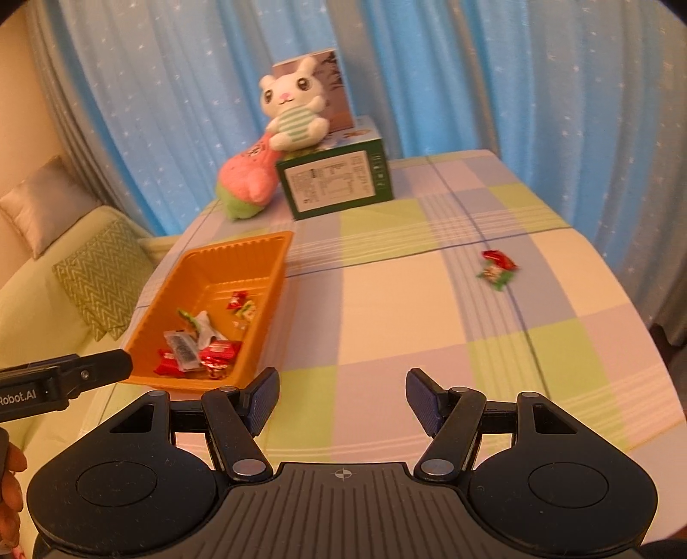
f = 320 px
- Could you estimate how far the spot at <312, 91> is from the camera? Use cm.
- 51.3 cm
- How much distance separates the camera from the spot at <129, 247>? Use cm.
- 115.2 cm
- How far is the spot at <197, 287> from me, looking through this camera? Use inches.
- 20.7 in
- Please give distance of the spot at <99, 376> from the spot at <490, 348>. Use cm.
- 36.0 cm
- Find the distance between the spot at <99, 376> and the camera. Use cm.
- 16.0 cm
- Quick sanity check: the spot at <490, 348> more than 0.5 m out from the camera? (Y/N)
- N
